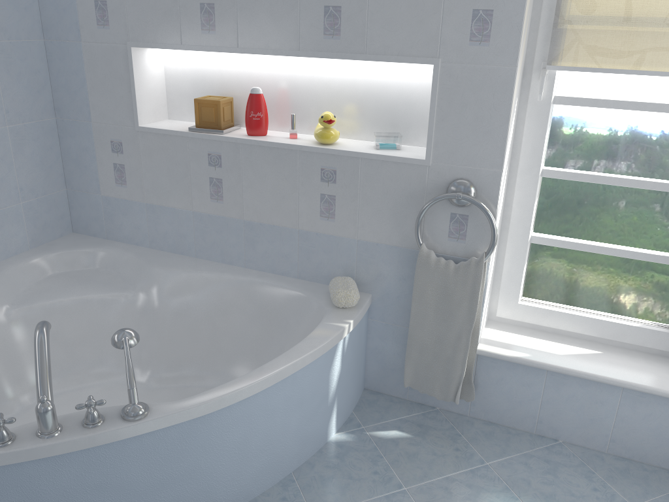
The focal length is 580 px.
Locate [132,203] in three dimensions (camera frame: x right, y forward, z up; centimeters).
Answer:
(-91, 262, 21)

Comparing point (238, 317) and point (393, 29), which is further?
point (238, 317)

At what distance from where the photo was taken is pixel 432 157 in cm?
201

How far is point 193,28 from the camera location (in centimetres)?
220

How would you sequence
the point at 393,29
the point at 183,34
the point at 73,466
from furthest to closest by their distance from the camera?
the point at 183,34 → the point at 393,29 → the point at 73,466

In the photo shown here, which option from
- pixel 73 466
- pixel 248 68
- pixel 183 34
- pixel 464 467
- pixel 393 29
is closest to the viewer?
pixel 73 466

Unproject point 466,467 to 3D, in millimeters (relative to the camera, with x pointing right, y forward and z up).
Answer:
(467, 2044, -764)

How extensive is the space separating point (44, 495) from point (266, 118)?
1.49m

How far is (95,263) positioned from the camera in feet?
8.71

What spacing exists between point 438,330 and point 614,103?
98 centimetres

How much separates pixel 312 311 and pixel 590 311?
1053 millimetres

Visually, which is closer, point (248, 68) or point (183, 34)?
point (183, 34)

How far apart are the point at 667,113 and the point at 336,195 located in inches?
45.0

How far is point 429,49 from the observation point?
6.22 feet

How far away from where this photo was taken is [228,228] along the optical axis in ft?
8.07

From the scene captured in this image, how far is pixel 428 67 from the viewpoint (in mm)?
2103

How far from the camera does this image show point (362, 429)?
222 cm

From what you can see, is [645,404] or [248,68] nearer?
[645,404]

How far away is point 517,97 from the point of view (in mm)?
1954

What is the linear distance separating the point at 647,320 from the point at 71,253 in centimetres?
241

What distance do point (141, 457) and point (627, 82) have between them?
6.17ft

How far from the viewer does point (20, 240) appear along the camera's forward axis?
8.40 feet

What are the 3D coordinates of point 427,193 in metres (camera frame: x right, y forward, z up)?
(0.33, 2.07, 0.20)
